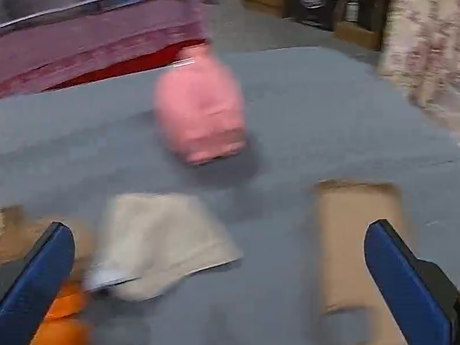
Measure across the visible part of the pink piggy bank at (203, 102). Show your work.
Real size: about 7.9 cm
Edges: (157, 116), (241, 92)
Size in pixels = sqrt((241 - 157)^2 + (116 - 92)^2) = 87 px
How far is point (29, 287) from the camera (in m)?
0.076
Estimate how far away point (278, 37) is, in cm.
203.7
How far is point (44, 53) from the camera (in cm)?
100.4
